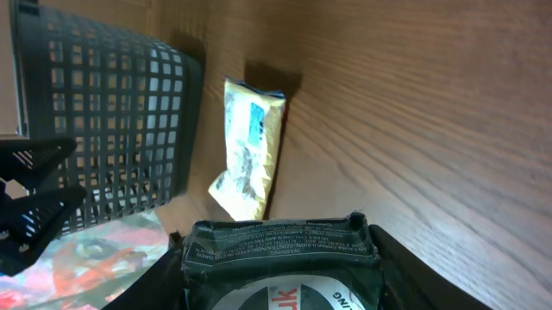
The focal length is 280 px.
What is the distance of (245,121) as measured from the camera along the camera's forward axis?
1.265 ft

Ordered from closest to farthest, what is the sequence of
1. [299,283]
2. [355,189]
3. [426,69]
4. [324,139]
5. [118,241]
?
[299,283], [426,69], [355,189], [324,139], [118,241]

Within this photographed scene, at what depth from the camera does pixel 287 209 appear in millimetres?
381

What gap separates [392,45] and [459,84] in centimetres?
7.0

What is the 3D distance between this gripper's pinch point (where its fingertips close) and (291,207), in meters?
0.283

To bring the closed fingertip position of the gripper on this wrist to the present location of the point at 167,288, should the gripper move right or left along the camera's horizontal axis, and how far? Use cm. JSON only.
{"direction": "left", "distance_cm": 2.4}

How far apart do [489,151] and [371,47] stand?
136 millimetres

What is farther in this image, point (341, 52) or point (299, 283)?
point (341, 52)

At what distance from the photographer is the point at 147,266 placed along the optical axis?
47.21 inches

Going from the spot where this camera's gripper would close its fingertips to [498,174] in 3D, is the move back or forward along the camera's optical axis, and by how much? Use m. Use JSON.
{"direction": "forward", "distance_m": 0.105}

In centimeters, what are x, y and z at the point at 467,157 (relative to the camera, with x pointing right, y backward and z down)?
(14.9, -21.4, 0.3)

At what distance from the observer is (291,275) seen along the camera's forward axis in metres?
0.071

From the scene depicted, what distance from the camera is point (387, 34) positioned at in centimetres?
25.6

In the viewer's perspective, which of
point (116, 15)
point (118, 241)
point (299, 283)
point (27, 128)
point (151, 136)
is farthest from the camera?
point (118, 241)

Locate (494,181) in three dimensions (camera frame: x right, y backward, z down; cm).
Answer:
(16.1, -20.1, 2.0)

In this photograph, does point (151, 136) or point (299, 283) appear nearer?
point (299, 283)

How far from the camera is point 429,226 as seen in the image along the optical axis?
23.9 cm

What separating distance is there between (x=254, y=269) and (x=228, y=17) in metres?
0.478

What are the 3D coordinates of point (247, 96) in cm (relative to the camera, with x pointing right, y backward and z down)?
(-3.5, -37.1, -7.7)

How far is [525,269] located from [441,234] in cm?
5.4

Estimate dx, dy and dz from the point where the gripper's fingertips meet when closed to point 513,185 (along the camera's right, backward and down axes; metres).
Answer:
(0.168, -0.099, -0.013)

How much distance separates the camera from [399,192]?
25.8 cm

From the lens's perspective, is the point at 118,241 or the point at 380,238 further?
the point at 118,241

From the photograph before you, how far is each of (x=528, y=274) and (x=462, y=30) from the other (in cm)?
18.1

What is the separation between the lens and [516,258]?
0.640 ft

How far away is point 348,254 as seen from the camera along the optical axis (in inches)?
2.87

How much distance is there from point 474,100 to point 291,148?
208 mm
